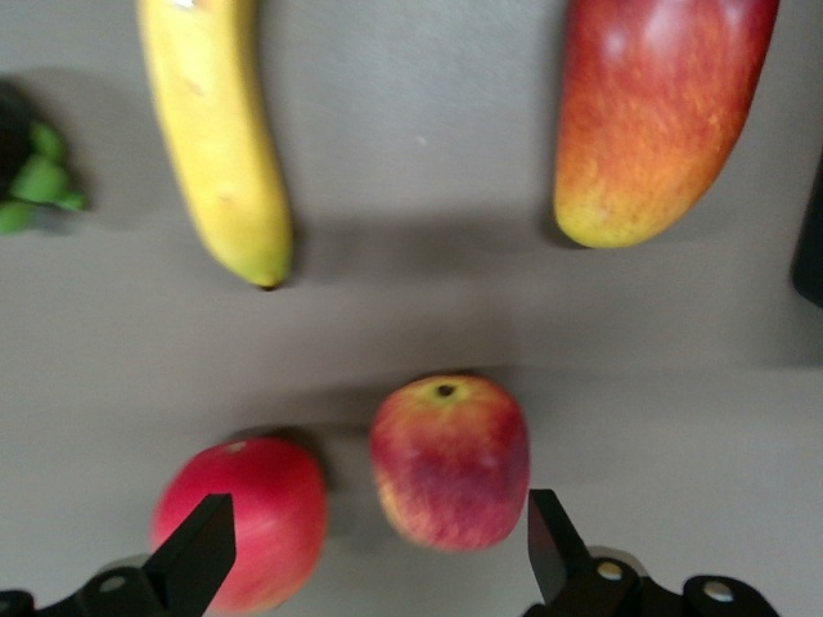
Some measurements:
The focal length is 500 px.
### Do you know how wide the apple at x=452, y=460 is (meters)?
about 0.067 m

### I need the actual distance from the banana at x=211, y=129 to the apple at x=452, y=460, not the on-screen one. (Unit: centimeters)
about 15.3 cm

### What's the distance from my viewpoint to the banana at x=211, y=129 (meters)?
about 0.178 m

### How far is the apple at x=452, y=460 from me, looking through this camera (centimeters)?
about 19.6 cm

